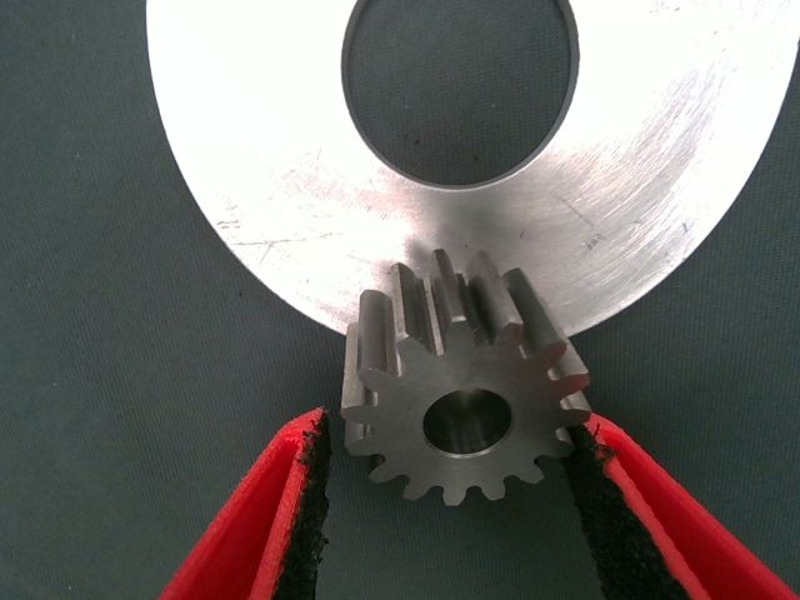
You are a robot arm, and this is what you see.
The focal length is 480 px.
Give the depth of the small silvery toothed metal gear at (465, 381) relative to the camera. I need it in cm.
7.8 cm.
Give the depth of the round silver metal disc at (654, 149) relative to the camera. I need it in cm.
10.6 cm.
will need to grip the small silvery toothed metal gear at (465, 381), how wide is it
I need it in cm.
4.1 cm.
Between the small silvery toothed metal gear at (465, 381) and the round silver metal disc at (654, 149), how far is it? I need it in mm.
71 mm.
